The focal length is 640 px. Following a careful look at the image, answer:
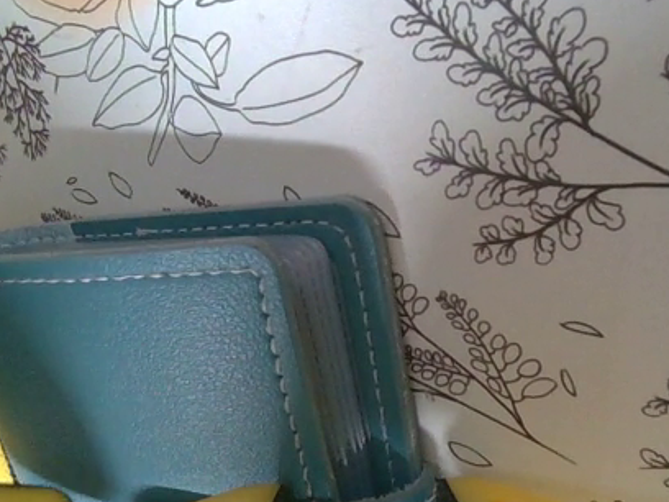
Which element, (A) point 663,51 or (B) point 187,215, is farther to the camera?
(B) point 187,215

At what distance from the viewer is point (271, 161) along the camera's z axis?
0.300ft

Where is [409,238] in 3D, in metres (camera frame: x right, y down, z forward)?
(0.010, -0.002, 0.085)

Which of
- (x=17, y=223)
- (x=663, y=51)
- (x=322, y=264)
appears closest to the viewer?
(x=663, y=51)

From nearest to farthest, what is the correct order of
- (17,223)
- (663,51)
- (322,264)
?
(663,51) → (322,264) → (17,223)

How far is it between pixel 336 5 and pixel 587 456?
2.60 inches

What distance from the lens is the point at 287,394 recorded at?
0.275ft

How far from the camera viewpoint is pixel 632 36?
64mm

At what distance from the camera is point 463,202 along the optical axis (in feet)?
0.26

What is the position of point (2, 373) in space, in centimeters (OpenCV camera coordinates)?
(-5.5, 2.0, 10.8)

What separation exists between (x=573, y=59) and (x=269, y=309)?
0.148 feet

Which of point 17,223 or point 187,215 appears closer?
point 187,215

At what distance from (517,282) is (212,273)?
0.125 ft

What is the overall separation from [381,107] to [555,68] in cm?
2.1

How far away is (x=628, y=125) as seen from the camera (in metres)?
0.07

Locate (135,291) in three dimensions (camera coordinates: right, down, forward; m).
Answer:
(-0.027, 0.005, 0.087)

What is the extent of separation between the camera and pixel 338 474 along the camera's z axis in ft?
0.29

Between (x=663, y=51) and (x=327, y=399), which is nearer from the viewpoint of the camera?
(x=663, y=51)

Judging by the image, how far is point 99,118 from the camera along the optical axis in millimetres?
106

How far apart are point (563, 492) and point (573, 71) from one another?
56mm

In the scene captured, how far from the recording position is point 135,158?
10.4cm

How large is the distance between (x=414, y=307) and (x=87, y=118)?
0.06 m

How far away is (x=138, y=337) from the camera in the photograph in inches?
3.52
